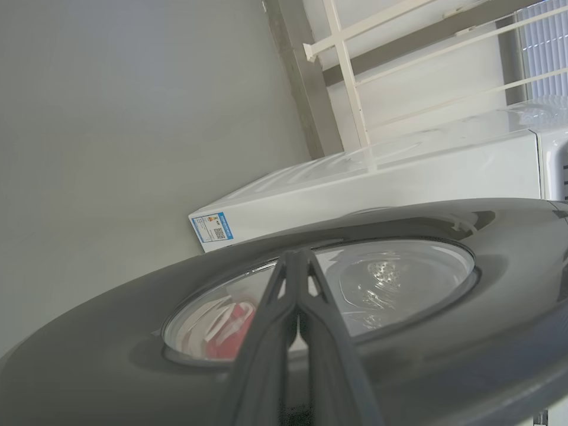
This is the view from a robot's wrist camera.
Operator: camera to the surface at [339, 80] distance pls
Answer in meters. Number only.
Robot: 1.153
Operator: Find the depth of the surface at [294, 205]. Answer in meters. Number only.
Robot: 0.532
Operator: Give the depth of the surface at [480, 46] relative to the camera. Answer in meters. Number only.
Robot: 0.935
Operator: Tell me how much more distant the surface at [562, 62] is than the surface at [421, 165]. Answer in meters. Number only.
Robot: 0.434
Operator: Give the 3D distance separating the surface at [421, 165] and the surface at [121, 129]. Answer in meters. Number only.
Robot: 0.537
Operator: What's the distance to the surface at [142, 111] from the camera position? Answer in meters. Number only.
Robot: 0.596
